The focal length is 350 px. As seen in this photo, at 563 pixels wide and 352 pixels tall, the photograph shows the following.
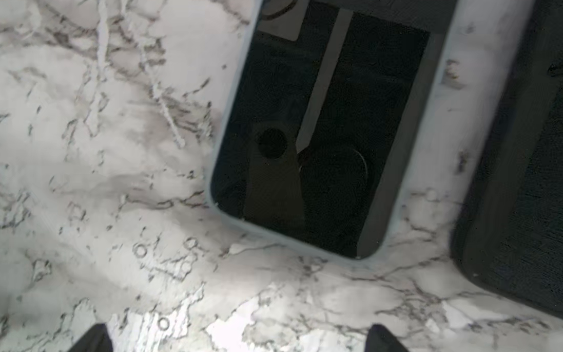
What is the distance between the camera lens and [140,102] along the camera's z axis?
14.1 centimetres

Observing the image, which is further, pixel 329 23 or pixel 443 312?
pixel 443 312

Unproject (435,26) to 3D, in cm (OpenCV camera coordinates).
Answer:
(5.7, -5.3, 13.3)

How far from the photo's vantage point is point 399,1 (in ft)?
0.433

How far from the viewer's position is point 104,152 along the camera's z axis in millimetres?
141

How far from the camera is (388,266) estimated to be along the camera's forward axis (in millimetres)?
150

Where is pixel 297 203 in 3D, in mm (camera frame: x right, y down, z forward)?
(5, 10, 136)

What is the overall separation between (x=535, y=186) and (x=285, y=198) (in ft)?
0.302

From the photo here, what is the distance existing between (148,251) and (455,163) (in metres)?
0.132

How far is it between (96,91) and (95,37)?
0.072ft

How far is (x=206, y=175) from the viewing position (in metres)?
0.144

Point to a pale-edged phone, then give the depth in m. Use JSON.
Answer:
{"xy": [343, 67], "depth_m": 0.133}

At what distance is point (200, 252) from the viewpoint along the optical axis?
146 millimetres

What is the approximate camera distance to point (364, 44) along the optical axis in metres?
0.133

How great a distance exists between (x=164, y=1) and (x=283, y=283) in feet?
0.403

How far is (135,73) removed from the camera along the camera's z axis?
140mm
